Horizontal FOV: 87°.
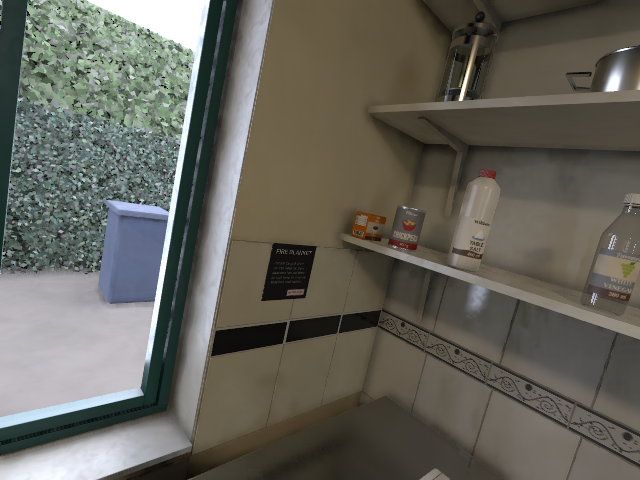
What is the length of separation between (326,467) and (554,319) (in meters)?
0.654

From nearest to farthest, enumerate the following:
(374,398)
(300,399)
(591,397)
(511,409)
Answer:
(591,397) → (511,409) → (300,399) → (374,398)

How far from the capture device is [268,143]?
0.730 meters

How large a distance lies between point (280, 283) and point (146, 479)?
1.658 feet

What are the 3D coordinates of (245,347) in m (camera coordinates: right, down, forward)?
(-0.182, 0.262, 0.817)

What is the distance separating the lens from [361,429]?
0.937 meters

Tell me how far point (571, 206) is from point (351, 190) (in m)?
0.543

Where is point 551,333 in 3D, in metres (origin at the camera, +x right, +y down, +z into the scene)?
(0.570, 0.230, 0.825)

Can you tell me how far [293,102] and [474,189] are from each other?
0.433 meters

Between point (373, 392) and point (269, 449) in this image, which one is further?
point (373, 392)

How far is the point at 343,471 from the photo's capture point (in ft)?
2.549

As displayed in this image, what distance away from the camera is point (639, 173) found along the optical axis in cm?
73.4

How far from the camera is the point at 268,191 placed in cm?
75.9

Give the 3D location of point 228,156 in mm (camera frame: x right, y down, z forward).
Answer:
(-204, -186, 747)

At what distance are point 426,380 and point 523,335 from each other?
0.328 metres

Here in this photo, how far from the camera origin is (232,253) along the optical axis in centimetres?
73.1

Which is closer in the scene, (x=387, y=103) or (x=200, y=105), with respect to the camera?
(x=200, y=105)

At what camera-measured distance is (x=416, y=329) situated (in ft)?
3.564

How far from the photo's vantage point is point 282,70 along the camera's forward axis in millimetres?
710

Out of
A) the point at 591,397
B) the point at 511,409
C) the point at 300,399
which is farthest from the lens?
the point at 300,399

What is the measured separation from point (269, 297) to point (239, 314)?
0.084 meters

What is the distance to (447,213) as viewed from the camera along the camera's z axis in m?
1.031

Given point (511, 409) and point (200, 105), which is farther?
point (511, 409)
